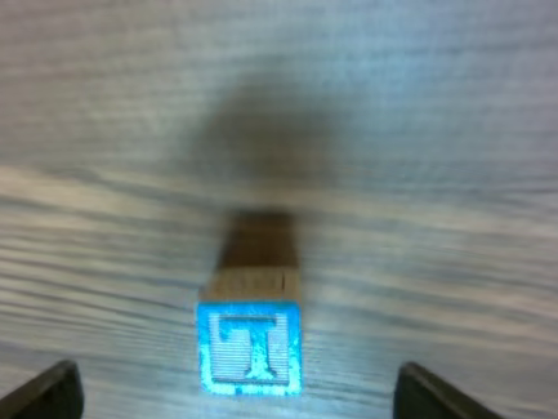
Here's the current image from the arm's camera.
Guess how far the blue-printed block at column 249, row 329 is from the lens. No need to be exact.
The camera is 12 centimeters from the blue-printed block at column 249, row 329.
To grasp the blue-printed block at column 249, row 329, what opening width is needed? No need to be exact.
I'd estimate 3 centimeters.
